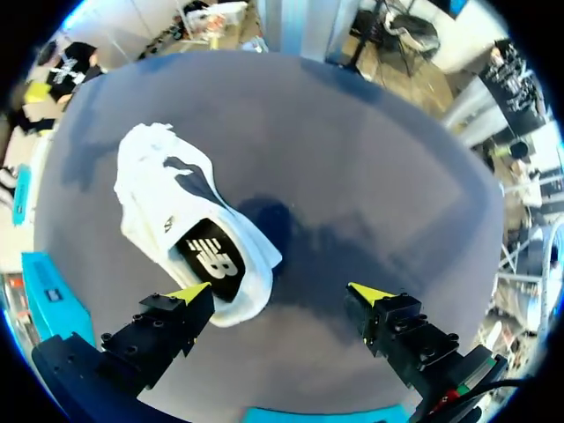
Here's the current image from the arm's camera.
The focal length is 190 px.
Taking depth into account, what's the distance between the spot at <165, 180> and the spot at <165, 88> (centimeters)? About 27cm.
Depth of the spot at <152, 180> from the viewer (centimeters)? Maybe 14cm.
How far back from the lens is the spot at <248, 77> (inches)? 10in, roughly.
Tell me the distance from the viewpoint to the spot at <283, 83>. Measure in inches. It's roughly 10in from the lens.
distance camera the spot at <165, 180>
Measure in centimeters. Maybe 14cm.
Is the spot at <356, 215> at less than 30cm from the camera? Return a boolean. true
